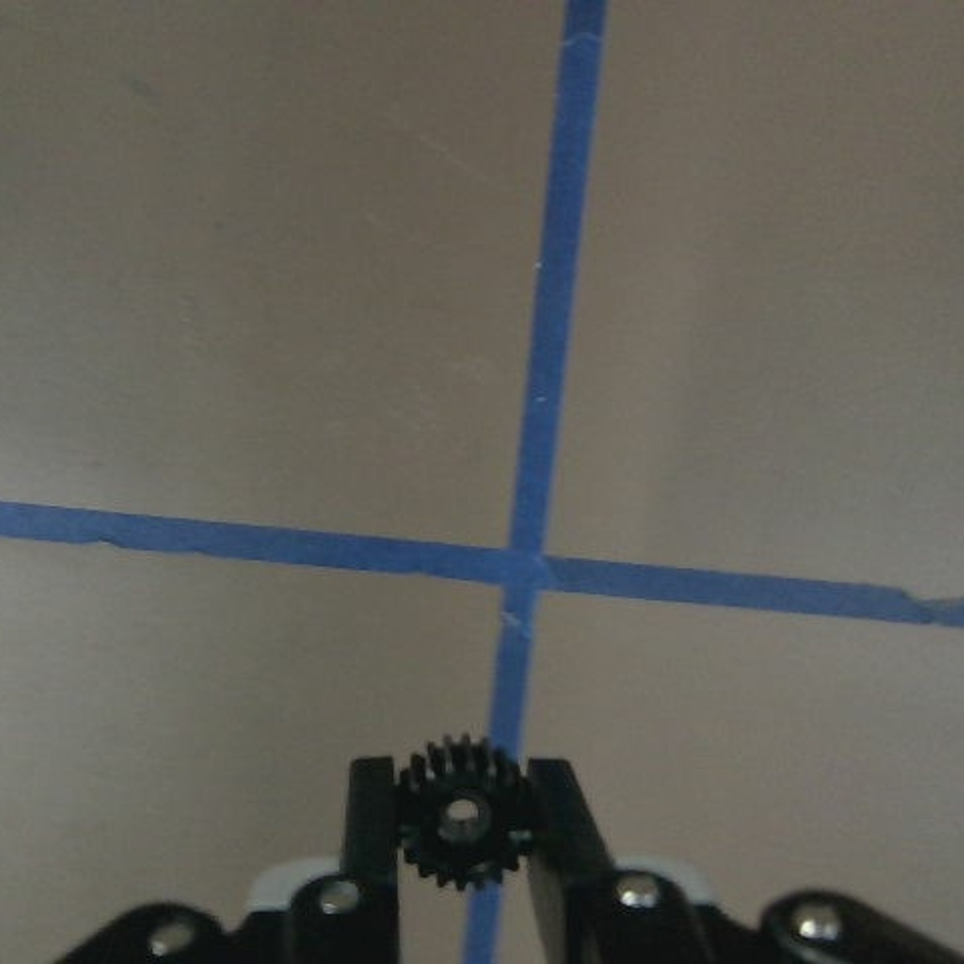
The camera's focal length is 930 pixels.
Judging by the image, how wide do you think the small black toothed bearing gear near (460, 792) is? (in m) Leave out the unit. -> 0.020
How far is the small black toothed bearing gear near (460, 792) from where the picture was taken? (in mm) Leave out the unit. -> 142
